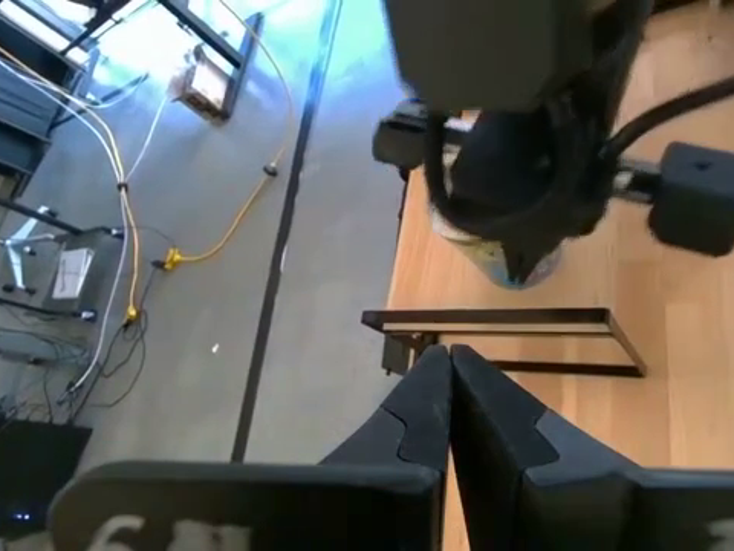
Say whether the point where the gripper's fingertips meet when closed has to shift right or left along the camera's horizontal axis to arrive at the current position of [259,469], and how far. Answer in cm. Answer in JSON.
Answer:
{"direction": "left", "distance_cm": 2.5}

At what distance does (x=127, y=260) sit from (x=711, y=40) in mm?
2934

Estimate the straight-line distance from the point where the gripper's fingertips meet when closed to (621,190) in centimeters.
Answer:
17.0

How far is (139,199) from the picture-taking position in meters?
3.101

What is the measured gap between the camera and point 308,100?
96.97 inches

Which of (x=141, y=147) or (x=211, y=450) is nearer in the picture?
(x=211, y=450)

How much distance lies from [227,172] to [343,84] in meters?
0.774

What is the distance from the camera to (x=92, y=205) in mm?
3433

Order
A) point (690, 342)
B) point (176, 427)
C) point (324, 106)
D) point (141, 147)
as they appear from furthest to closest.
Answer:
point (141, 147) → point (324, 106) → point (176, 427) → point (690, 342)

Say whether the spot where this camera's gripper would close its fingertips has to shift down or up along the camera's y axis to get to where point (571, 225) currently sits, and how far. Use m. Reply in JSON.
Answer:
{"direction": "up", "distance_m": 0.040}

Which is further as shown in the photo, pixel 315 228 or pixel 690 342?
pixel 315 228

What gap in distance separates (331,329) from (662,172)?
5.409 feet

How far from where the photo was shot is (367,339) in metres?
1.714

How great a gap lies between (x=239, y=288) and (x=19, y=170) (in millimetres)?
3152

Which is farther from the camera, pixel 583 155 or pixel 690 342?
pixel 690 342

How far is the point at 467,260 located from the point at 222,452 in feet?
5.802

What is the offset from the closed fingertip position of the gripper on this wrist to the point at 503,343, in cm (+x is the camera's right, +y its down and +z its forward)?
(13.3, 5.5, 42.7)

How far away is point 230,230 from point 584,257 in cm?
223.3

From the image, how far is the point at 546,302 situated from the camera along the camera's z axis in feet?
1.217

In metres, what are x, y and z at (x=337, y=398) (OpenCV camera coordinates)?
(-0.100, 0.420, 1.697)

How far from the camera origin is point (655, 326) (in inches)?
17.76

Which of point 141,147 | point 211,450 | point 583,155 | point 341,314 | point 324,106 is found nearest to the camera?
point 583,155

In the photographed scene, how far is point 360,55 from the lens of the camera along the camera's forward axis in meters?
2.356

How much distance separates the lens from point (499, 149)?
0.197 metres

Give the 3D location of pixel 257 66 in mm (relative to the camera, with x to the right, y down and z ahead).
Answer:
(-621, -1193, 2879)

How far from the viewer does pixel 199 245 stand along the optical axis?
8.352 feet

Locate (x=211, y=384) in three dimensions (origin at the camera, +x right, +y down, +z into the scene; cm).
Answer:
(-64.4, 45.6, 210.2)
